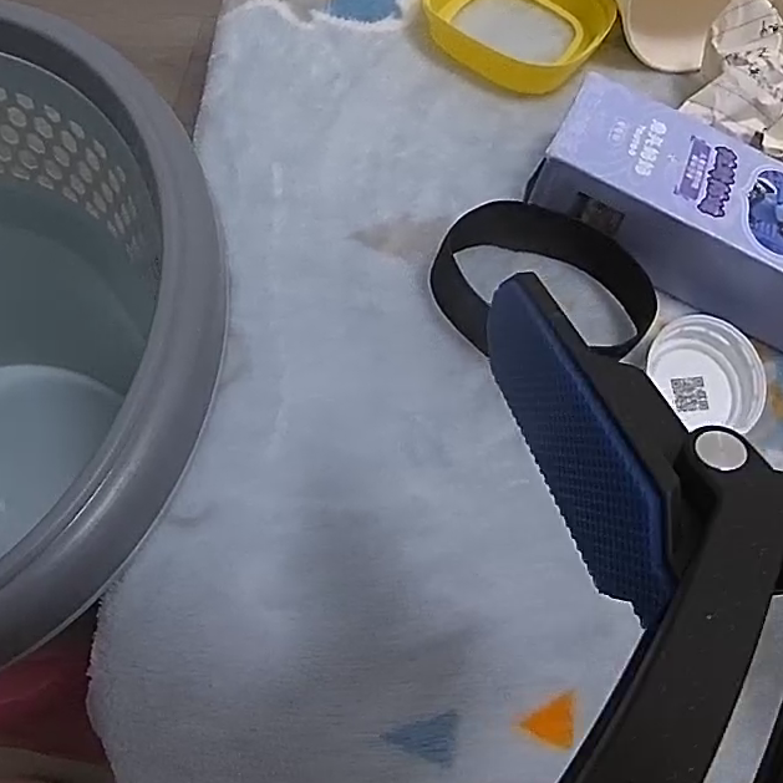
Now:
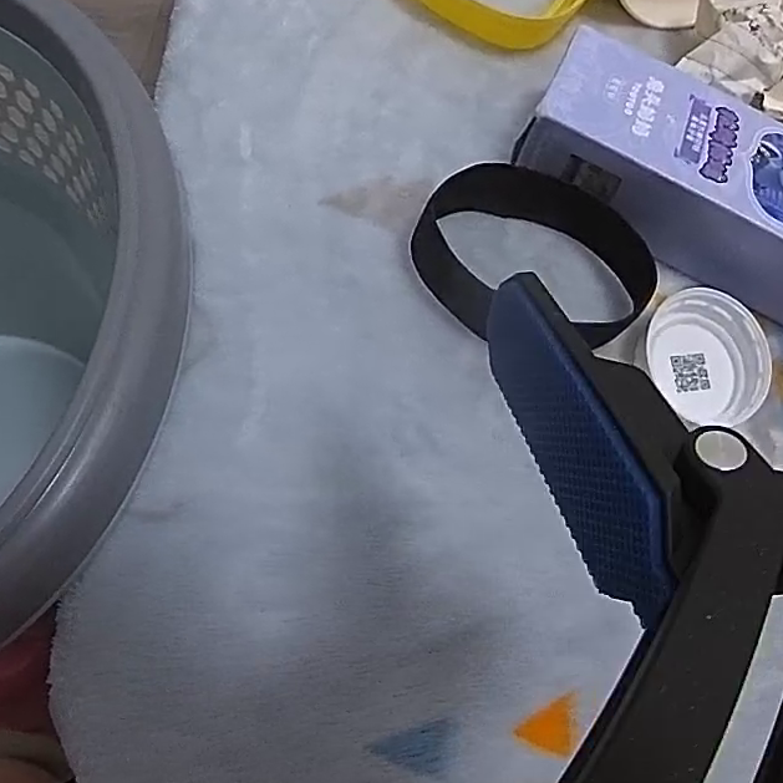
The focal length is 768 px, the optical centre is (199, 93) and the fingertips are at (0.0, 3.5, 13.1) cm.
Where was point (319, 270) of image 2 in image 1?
[340, 300]
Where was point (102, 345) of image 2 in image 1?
[147, 364]
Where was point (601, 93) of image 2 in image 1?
[606, 135]
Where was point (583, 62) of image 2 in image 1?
[590, 106]
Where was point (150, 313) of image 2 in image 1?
[190, 335]
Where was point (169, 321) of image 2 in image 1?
[208, 341]
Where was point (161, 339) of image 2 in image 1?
[200, 357]
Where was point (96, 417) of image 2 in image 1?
[140, 429]
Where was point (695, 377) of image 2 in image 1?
[694, 398]
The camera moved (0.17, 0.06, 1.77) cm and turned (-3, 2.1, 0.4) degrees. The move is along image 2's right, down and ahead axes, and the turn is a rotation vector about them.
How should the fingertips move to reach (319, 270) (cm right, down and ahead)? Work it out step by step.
Same point in image 1: (340, 300)
Lens distortion: too large to triangulate
Depth by eye ~ 19.5 cm
Right of the camera = (x - centre x) * depth / focal length = (319 - 199) * 19.5 / 768 = 3.0 cm
Down from the camera = (y - centre y) * depth / focal length = (270 - 93) * 19.5 / 768 = 4.5 cm
From the fingertips = (right, down, depth) - fingertips = (3.0, 4.5, 19.5) - (0.0, 3.5, 13.1) = (3.0, 1.0, 6.4) cm
Between the fingers? no
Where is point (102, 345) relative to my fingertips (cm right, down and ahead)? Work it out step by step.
Same point in image 1: (147, 364)
Lens distortion: too large to triangulate
Depth by eye ~ 16.2 cm
Right of the camera ~ -2.1 cm
Down from the camera ~ 5.6 cm
From the fingertips = (right, down, depth) - fingertips = (-2.1, 5.6, 16.2) - (0.0, 3.5, 13.1) = (-2.1, 2.1, 3.1) cm
Between the fingers? no
